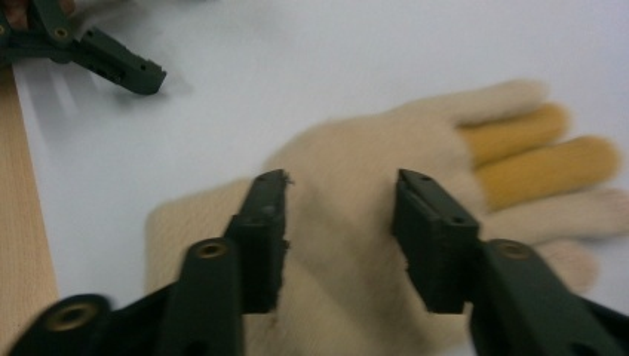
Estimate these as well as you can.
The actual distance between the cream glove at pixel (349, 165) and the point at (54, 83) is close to 20.0 centimetres.
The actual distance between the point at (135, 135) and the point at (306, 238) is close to 12.3 centimetres.
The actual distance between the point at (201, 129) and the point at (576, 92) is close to 19.9 centimetres.
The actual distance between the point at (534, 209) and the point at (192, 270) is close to 11.8 centimetres.
